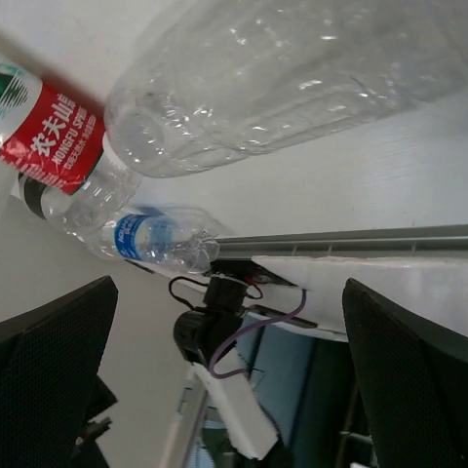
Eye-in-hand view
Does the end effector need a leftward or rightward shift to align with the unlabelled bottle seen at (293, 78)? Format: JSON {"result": "right"}
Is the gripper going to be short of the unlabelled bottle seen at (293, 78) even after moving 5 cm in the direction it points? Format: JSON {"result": true}
